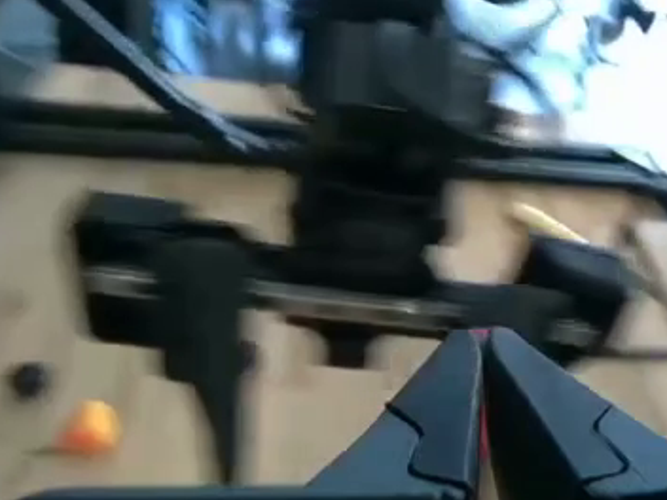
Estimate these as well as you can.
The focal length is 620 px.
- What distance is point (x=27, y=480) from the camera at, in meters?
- 0.405 meters.
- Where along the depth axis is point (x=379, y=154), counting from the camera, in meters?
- 0.195 meters.
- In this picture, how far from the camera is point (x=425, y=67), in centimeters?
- 18.2 centimeters.
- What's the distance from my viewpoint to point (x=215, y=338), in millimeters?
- 176 millimeters.
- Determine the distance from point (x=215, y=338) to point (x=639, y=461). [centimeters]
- 13.3 centimeters.
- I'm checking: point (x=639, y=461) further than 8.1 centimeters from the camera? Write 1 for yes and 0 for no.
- 0
